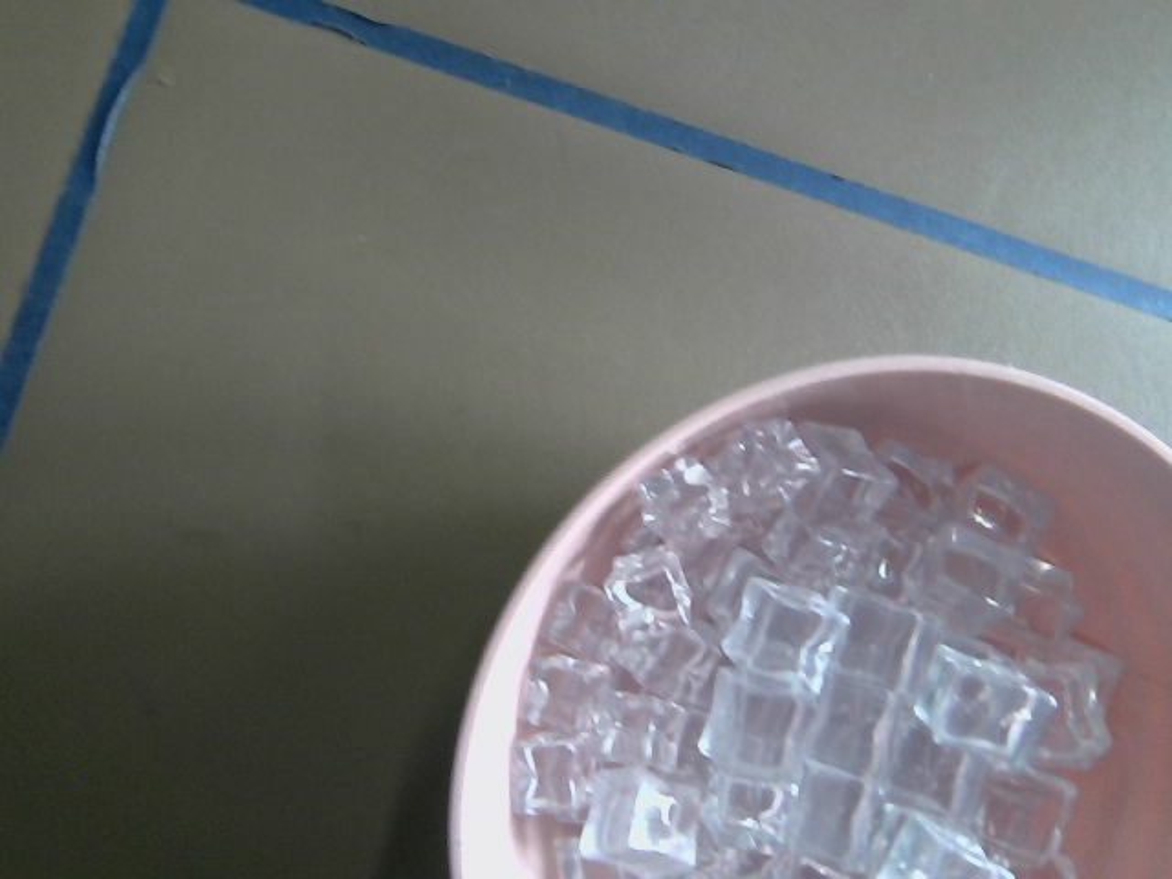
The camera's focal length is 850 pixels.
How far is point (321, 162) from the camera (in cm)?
26.9
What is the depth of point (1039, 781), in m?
0.237
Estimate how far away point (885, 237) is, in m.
0.287
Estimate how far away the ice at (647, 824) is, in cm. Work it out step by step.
Physical size: about 3.0 cm
Edges: (590, 810), (696, 836)
Size in pixels = sqrt((696 - 590)^2 + (836 - 810)^2) = 109 px
Distance = focal length * physical size / size in pixels = 850 * 3.0 / 109 = 23.4 cm
